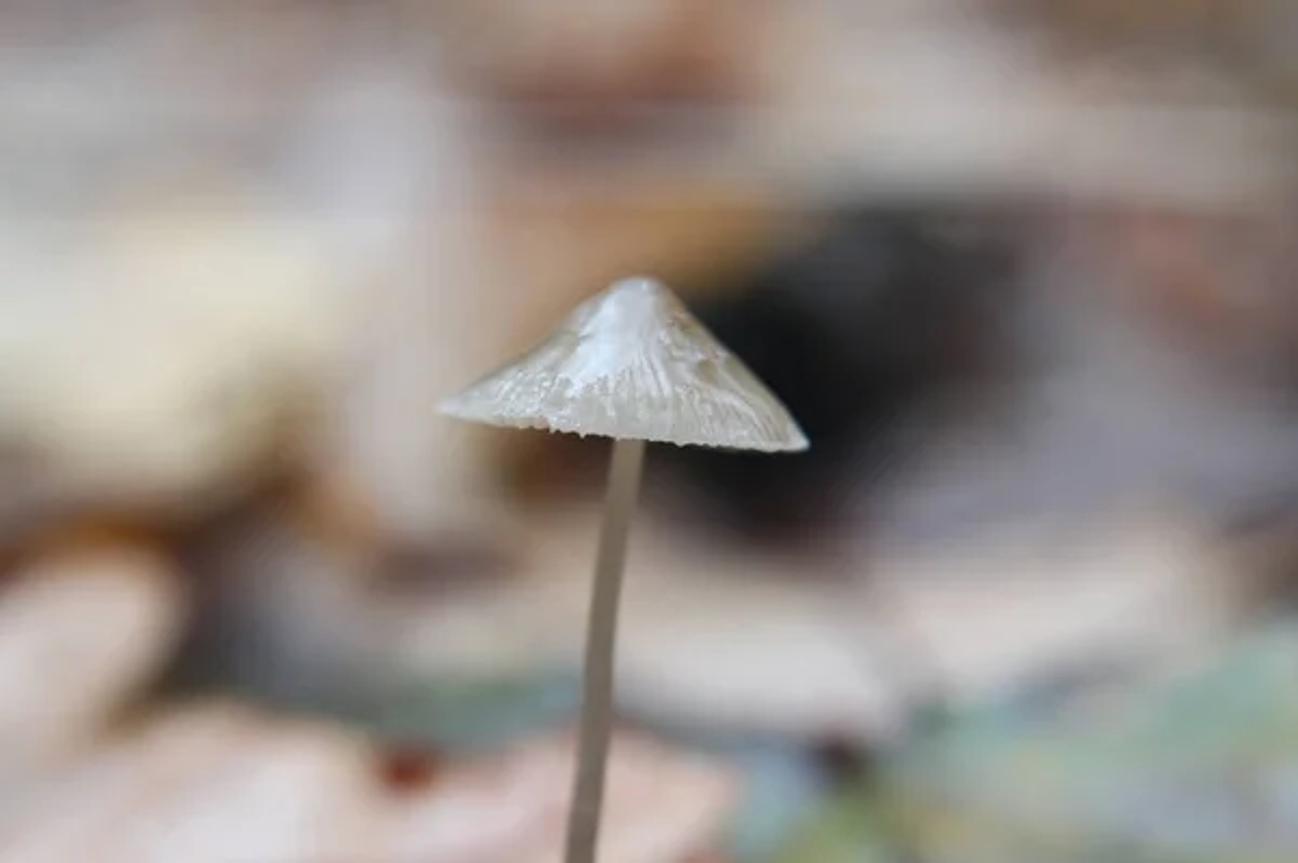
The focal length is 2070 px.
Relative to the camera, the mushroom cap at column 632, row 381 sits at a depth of 11 centimeters.
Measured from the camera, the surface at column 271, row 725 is 15 centimeters away.
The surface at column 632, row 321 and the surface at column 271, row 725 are 5 centimeters apart.
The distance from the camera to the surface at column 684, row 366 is 11 centimeters.
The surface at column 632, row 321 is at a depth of 12 centimeters.
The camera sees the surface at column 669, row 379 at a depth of 11 centimeters.
